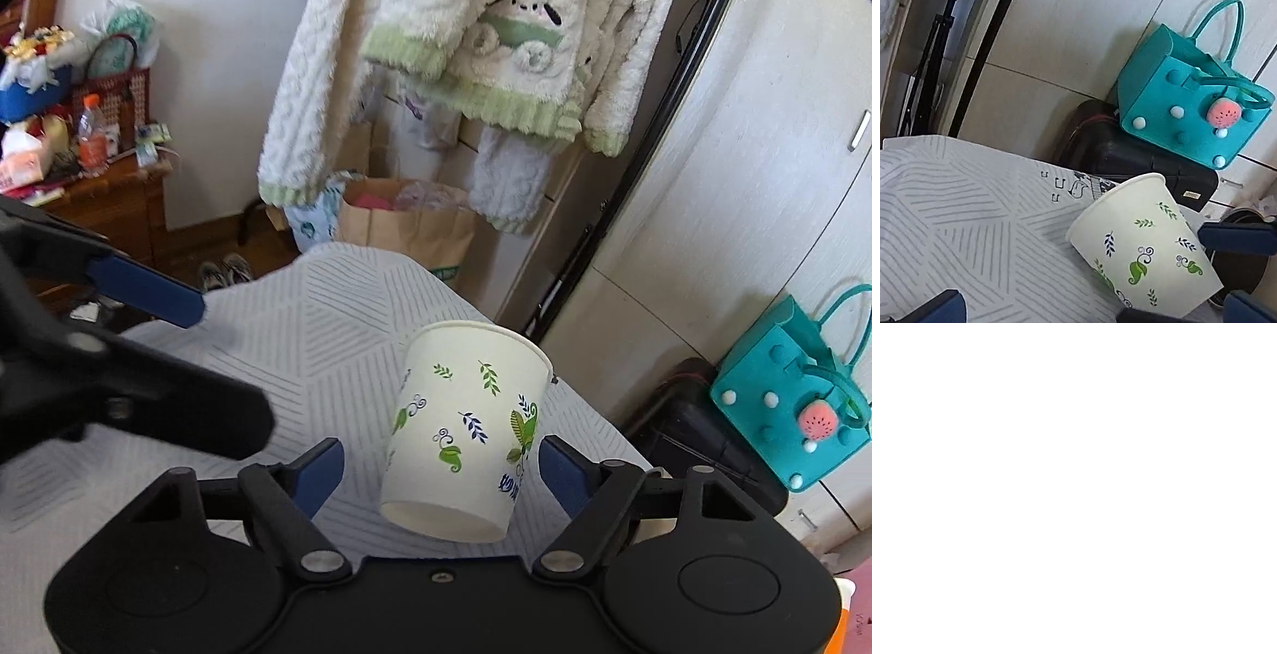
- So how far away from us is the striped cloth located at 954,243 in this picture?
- 21.8cm.
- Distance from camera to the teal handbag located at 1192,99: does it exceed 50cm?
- Yes.
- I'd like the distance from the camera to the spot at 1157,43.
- 83.2cm.
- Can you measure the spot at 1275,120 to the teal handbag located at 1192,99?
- 51.4cm.
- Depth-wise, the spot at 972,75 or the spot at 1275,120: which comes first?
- The spot at 972,75.
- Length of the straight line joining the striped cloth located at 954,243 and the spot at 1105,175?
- 64.4cm.
